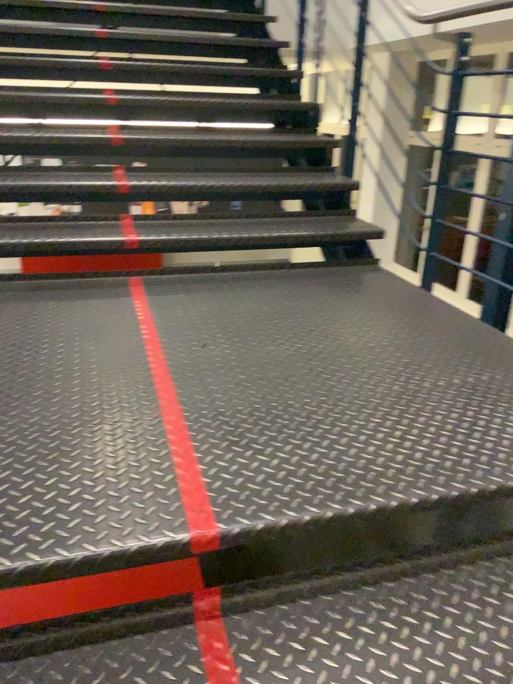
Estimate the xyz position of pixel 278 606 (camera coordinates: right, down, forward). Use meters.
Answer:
(0.04, 0.50, 1.05)

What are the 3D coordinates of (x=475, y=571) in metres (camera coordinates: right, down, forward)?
(0.44, 0.48, 1.14)

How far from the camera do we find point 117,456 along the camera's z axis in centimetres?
116

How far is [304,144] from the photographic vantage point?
310cm

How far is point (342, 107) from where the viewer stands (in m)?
3.00

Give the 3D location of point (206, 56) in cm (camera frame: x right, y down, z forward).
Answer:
(-30, -168, 343)

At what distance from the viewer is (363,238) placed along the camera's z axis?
2.64 meters

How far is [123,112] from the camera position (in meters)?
3.00

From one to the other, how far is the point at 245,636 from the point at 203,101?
278 centimetres

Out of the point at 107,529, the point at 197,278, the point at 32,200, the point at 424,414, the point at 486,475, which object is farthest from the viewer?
the point at 32,200

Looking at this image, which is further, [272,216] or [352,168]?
[352,168]

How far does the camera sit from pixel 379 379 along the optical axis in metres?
1.53

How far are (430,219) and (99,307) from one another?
1362 mm

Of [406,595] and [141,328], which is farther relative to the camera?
[141,328]

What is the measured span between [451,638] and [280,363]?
0.81 meters

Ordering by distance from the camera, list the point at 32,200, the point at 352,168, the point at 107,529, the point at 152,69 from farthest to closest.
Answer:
the point at 152,69 > the point at 352,168 > the point at 32,200 > the point at 107,529

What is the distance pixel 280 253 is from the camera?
2537 mm

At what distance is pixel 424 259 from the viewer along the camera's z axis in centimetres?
240

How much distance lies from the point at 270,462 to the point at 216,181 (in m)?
1.95

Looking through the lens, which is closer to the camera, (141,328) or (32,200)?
(141,328)

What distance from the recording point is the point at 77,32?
10.8ft

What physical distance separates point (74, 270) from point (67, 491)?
4.59 ft

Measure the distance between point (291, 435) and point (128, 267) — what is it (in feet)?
4.34
